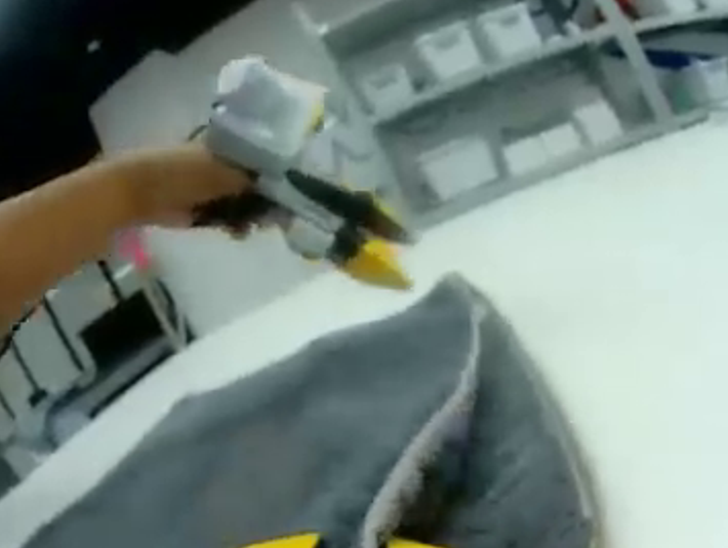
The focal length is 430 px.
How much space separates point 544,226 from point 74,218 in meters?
0.51

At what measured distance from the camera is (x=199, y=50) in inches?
103.20

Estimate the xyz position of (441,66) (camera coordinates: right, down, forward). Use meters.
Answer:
(0.379, -1.004, 1.901)

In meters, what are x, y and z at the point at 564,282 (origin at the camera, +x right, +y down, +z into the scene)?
(0.156, 0.002, 0.313)

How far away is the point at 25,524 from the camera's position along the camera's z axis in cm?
31.7

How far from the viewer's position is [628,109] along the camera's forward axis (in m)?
2.31

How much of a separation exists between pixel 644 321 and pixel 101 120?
3.30 meters

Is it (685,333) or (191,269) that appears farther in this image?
(191,269)

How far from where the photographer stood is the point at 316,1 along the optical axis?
2.51m

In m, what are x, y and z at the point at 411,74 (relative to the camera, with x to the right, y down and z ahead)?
(0.264, -1.088, 2.180)

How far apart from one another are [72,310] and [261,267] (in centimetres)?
243.9

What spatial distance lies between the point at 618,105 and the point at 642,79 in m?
0.60

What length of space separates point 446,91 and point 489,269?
172.3 cm

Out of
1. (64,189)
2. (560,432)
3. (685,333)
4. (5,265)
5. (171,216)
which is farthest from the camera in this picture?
(171,216)

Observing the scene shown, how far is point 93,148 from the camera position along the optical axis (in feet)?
10.33

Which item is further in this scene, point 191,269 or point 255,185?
point 191,269

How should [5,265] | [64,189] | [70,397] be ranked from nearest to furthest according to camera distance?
[5,265] → [64,189] → [70,397]

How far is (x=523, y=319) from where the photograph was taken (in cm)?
28.3

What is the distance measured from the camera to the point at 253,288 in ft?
8.93

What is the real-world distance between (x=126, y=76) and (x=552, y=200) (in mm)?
2961

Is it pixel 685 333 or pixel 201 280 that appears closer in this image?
pixel 685 333

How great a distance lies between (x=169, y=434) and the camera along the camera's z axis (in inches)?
13.86

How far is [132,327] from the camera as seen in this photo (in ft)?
10.82
